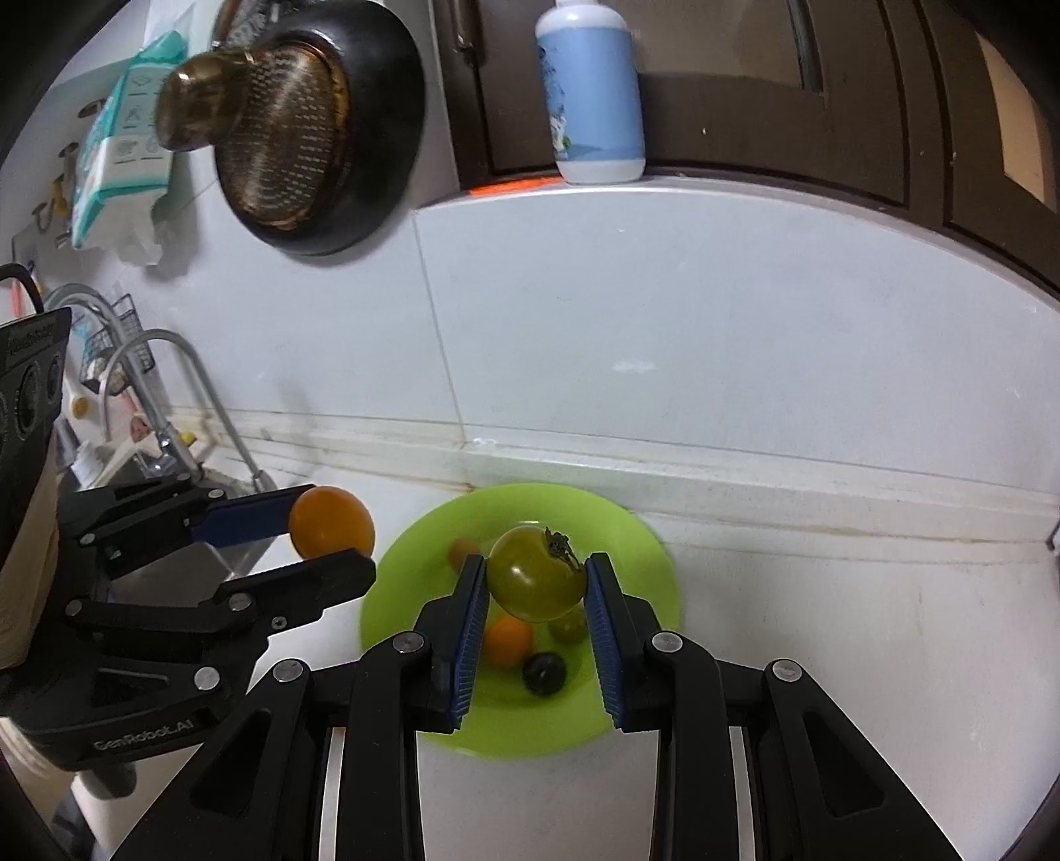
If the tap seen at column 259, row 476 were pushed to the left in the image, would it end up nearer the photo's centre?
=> No.
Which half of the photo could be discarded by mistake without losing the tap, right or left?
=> Right.
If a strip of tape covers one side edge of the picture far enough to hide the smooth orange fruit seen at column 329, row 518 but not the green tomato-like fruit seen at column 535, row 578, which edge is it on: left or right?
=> Left.
